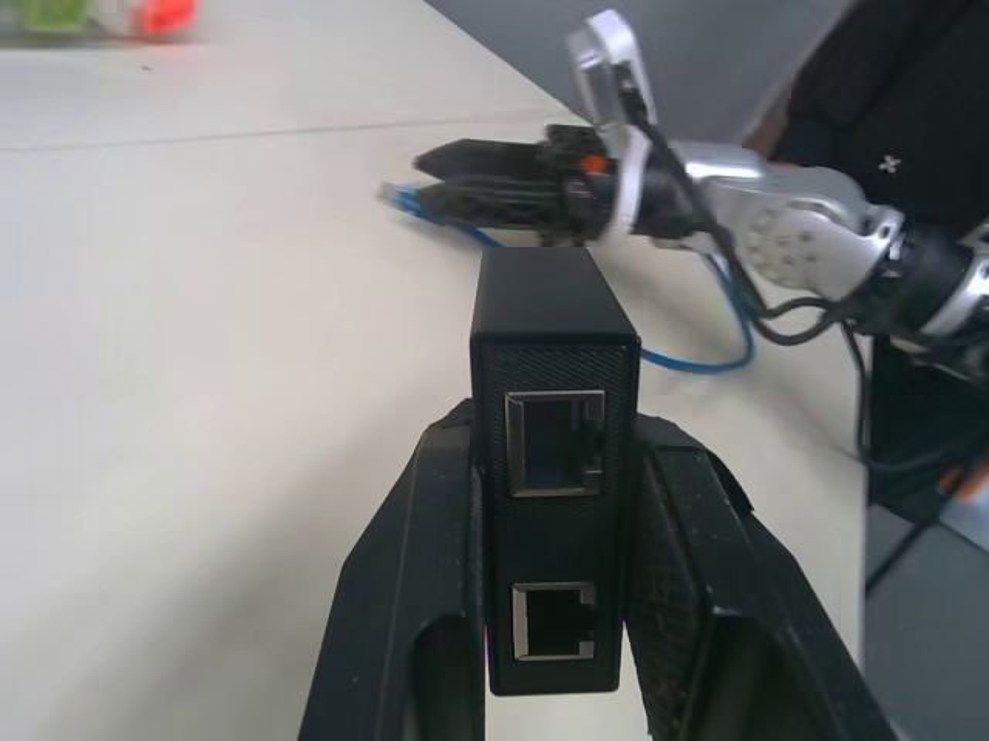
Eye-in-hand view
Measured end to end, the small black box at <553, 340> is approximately 74 millimetres.
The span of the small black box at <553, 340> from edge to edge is 19 millimetres.
